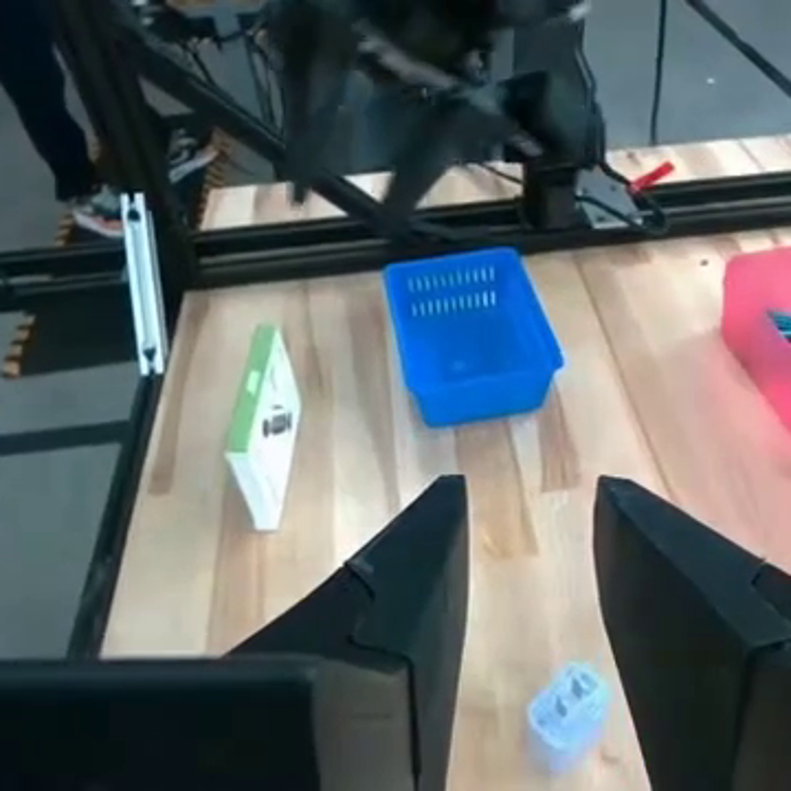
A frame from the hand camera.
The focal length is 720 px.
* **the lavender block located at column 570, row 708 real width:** 0.048 meters
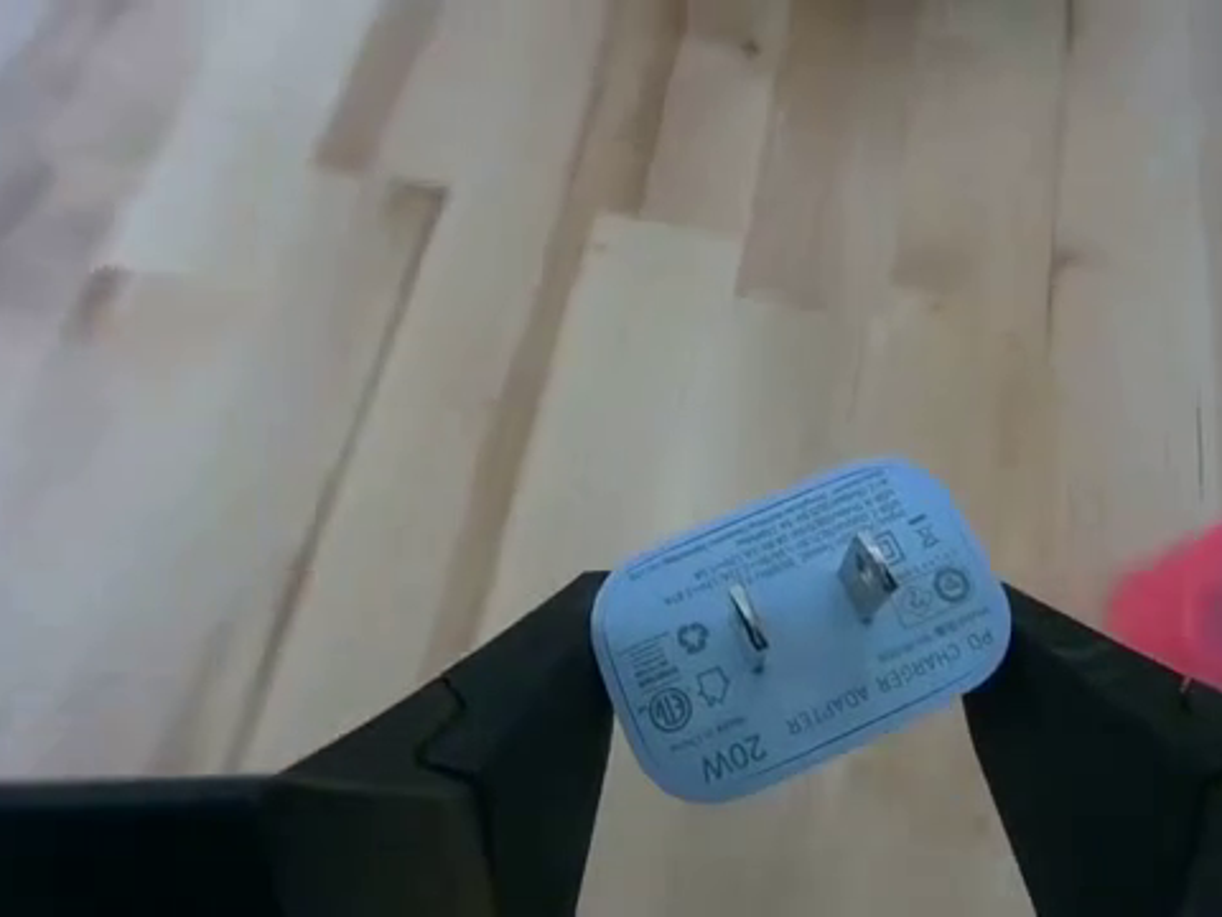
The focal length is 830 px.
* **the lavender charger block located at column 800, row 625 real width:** 0.025 meters
